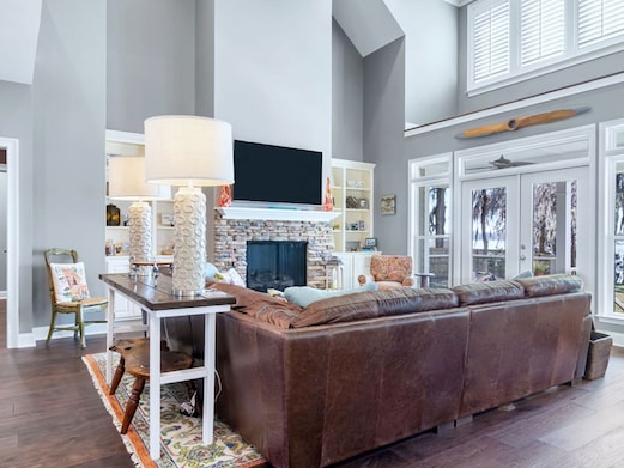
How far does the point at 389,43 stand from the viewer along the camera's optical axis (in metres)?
7.67

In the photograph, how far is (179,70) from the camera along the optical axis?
653 cm

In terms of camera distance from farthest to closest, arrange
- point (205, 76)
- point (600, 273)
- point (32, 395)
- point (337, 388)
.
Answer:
point (205, 76), point (600, 273), point (32, 395), point (337, 388)

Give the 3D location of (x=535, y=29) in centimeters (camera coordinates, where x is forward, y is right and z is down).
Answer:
(676, 341, -312)

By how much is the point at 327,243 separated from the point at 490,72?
400cm

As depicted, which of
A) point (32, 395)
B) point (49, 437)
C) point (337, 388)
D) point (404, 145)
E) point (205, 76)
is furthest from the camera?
point (404, 145)

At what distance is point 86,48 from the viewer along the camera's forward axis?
5.18 m

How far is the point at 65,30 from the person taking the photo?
5.07m

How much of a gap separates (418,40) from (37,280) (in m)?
6.61

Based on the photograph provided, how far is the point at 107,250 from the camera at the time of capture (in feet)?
19.6

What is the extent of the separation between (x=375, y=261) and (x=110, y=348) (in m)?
4.55

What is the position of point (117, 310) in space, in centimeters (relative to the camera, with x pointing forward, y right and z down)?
(582, -251, 99)

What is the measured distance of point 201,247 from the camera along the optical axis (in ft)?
8.07

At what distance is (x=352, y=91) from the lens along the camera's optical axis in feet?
26.9

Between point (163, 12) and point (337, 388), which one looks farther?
point (163, 12)

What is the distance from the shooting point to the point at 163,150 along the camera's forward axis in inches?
88.5

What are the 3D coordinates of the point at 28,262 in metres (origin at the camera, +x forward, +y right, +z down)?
(4.70, -2.95, 0.30)

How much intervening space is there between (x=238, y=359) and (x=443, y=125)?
17.9 feet

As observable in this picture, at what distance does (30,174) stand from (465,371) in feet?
14.9

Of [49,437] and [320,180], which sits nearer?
[49,437]

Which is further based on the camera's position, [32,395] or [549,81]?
[549,81]

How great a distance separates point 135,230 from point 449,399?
99.2 inches

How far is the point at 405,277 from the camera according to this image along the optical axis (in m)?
6.60
